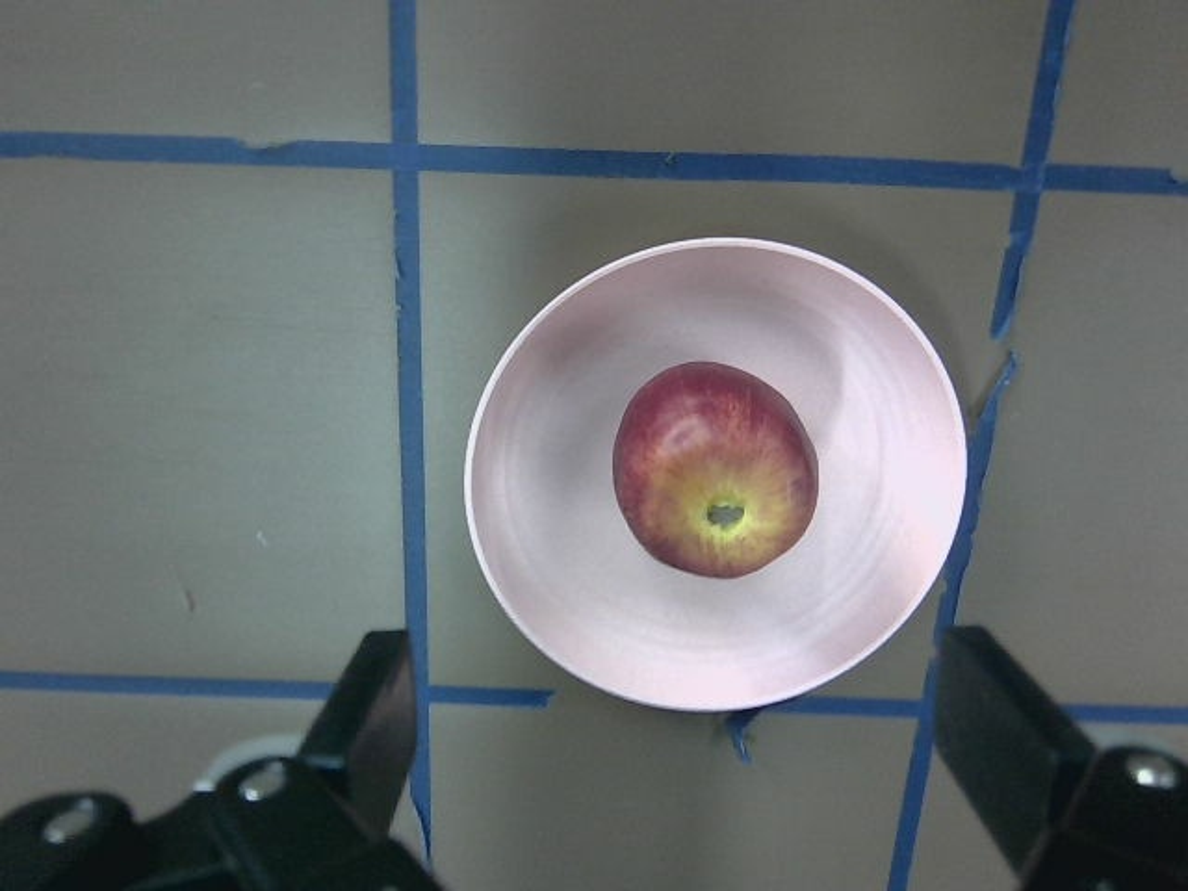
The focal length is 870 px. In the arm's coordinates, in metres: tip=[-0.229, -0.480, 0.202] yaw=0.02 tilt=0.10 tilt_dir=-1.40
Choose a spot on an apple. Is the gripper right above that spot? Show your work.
Apple: at (715, 459)
Going straight down, the gripper lands at: (645, 432)
Gap right in the picture ≈ 0.022 m
Gap up in the picture ≈ -0.005 m
Picture right, in the arm's axes = (cos(yaw), sin(yaw)) = (cos(0.02), sin(0.02)) = (1.000, 0.020)
Picture up, in the arm's axes = (-sin(yaw), cos(yaw)) = (-0.020, 1.000)
Move = gap right × picture right + gap up × picture up = 0.022 × (1.000, 0.020) + (-0.005) × (-0.020, 1.000) = (0.022, -0.005) m
Target = tip + move = (-0.229, -0.480) + (0.022, -0.005) = (-0.207, -0.485) m
Distance to move = √(0.022² + (-0.005)²) = 0.023 m
Lined up (within 0.02 m)? 0.023 ≥ 0.02, so no
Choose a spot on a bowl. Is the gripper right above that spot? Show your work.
Bowl: at (661, 635)
Going straight down, the gripper lands at: (645, 432)
Gap right in the picture ≈ 0.008 m
Gap up in the picture ≈ -0.108 m
Picture right, in the arm's axes = (cos(yaw), sin(yaw)) = (cos(0.02), sin(0.02)) = (1.000, 0.020)
Picture up, in the arm's axes = (-sin(yaw), cos(yaw)) = (-0.020, 1.000)
Move = gap right × picture right + gap up × picture up = 0.008 × (1.000, 0.020) + (-0.108) × (-0.020, 1.000) = (0.010, -0.108) m
Target = tip + move = (-0.229, -0.480) + (0.010, -0.108) = (-0.219, -0.588) m
Distance to move = √(0.010² + (-0.108)²) = 0.108 m
Lined up (within 0.02 m)? 0.108 ≥ 0.02, so no
